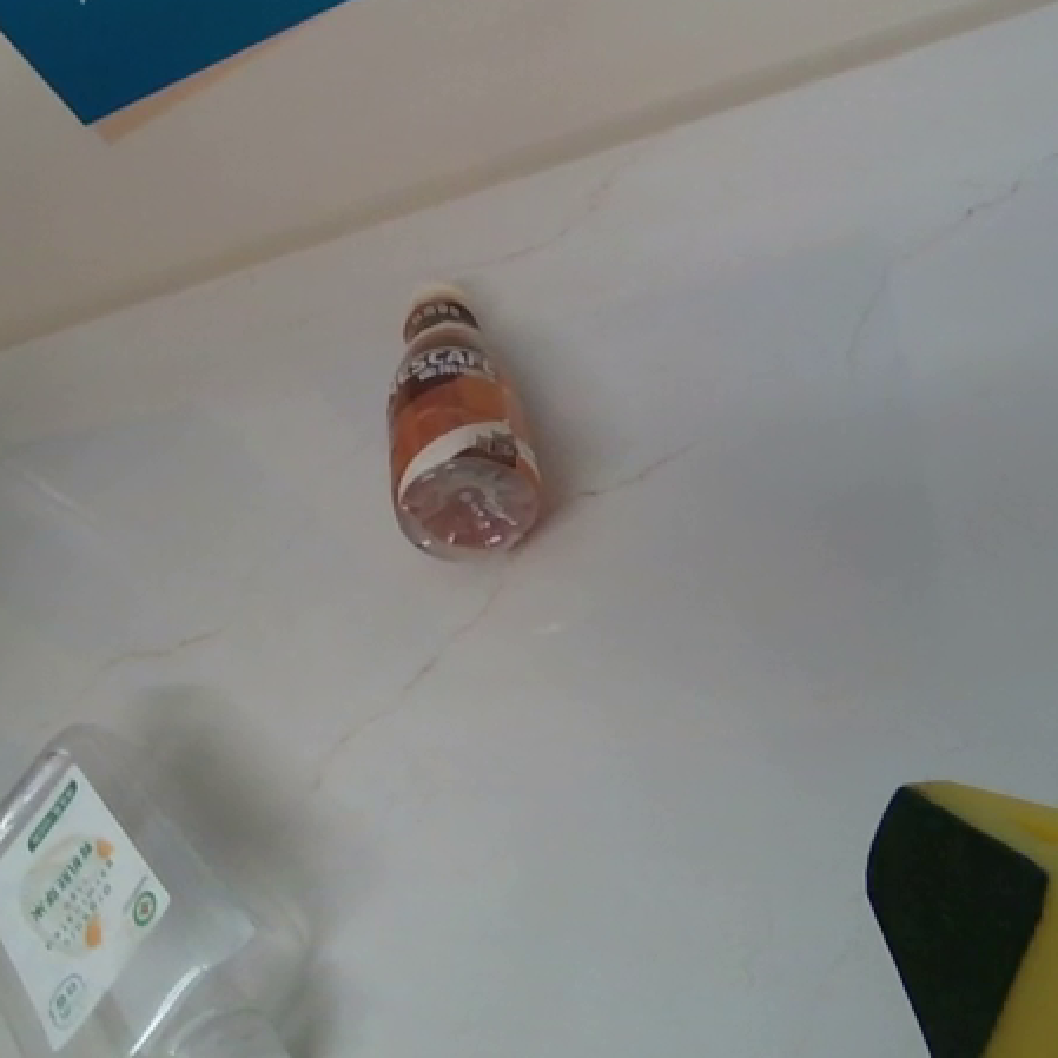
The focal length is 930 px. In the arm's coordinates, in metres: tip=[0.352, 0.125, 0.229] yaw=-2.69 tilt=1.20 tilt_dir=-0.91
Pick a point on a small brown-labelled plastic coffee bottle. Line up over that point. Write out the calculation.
Small brown-labelled plastic coffee bottle: at (467, 486)
Where the gripper would land: below the image
Gap right in the image ≈ -0.067 m
Gap up in the image ≈ 0.189 m
Image right, in the arm's axes = (cos(yaw), sin(yaw)) = (cos(-2.69), sin(-2.69)) = (-0.900, -0.436)
Image up, in the arm's axes = (-sin(yaw), cos(yaw)) = (0.436, -0.900)
Move = gap right × image right + gap up × image up = -0.067 × (-0.900, -0.436) + 0.189 × (0.436, -0.900) = (0.143, -0.141) m
Target = tip + move = (0.352, 0.125) + (0.143, -0.141) = (0.495, -0.016) m
Length of the move = √(0.143² + (-0.141)²) = 0.201 m
Already lined up (within 0.02 m)? 0.201 ≥ 0.02, so no
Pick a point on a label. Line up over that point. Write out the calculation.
Label: at (74, 898)
Where the gripper would land: below the image
Gap right in the image ≈ -0.230 m
Gap up in the image ≈ 0.062 m
Image right, in the arm's axes = (cos(yaw), sin(yaw)) = (cos(-2.69), sin(-2.69)) = (-0.900, -0.436)
Image up, in the arm's axes = (-sin(yaw), cos(yaw)) = (0.436, -0.900)
Move = gap right × image right + gap up × image up = -0.230 × (-0.900, -0.436) + 0.062 × (0.436, -0.900) = (0.234, 0.044) m
Target = tip + move = (0.352, 0.125) + (0.234, 0.044) = (0.586, 0.169) m
Length of the move = √(0.234² + 0.044²) = 0.238 m
Already lined up (within 0.02 m)? 0.238 ≥ 0.02, so no
